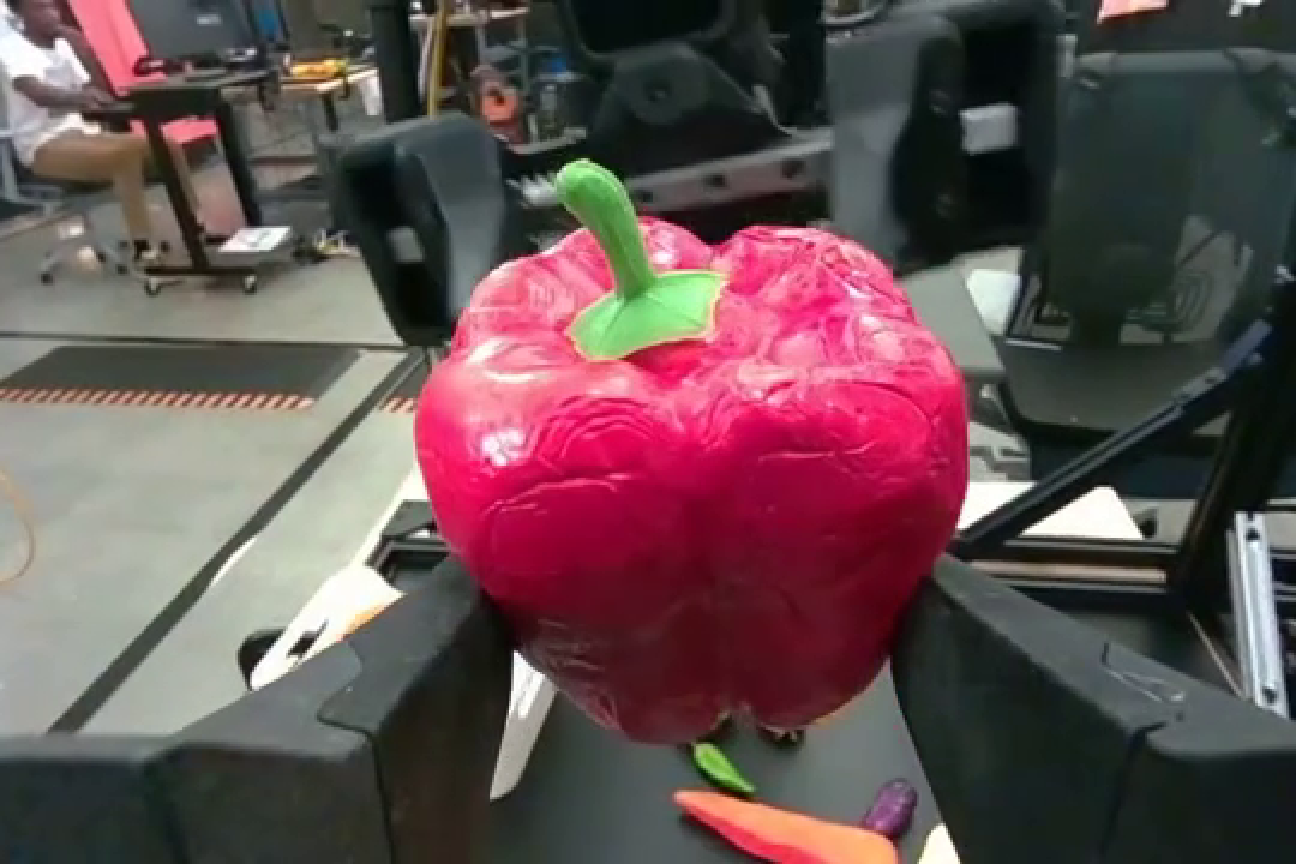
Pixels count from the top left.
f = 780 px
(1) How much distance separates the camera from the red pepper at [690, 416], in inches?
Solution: Roughly 3.3 in.
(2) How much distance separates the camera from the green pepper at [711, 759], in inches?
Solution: Roughly 21.6 in.
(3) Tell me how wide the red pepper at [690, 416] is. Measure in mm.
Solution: Probably around 63 mm.
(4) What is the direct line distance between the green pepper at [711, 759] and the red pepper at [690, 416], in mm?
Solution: Best guess: 522 mm.
